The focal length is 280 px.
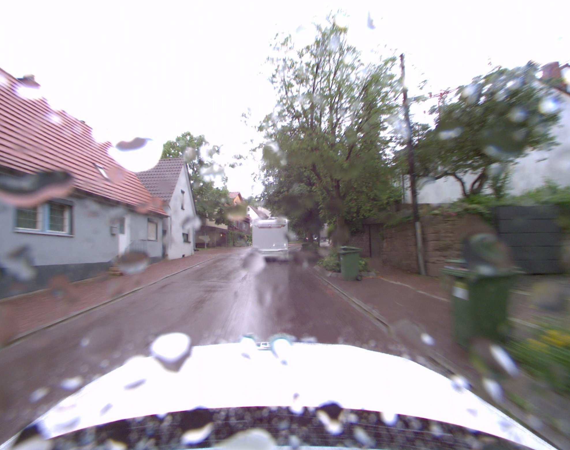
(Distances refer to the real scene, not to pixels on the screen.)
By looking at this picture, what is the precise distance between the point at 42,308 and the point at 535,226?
46.6 ft

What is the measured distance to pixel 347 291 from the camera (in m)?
7.50

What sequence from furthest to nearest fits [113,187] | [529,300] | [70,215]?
[113,187]
[70,215]
[529,300]

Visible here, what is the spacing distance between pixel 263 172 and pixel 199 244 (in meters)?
28.2

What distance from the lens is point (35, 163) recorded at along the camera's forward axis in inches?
314

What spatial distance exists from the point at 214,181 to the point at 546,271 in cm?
3518

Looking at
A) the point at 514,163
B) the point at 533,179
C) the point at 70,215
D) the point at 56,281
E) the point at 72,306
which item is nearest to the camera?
the point at 72,306

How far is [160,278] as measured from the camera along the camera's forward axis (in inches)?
400

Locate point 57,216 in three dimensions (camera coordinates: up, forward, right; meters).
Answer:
(0.26, 8.35, -7.25)

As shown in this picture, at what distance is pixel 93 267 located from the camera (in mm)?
9796

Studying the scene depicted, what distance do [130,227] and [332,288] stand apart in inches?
389

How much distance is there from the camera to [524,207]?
9903mm

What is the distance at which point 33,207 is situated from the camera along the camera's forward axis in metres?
7.56

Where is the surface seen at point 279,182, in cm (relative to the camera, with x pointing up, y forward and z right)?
(305, 2084, -52)

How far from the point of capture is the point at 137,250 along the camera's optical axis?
11.8 meters

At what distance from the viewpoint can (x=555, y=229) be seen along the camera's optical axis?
984cm

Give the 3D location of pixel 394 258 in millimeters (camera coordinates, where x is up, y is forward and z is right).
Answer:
(-1526, 13155, 4920)

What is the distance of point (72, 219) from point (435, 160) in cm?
1403

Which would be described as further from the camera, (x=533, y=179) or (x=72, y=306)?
(x=533, y=179)

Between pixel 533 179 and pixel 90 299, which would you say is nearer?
pixel 90 299

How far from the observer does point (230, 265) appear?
1454 cm

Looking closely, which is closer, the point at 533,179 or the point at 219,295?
the point at 219,295

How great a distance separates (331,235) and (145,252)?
29.5 meters
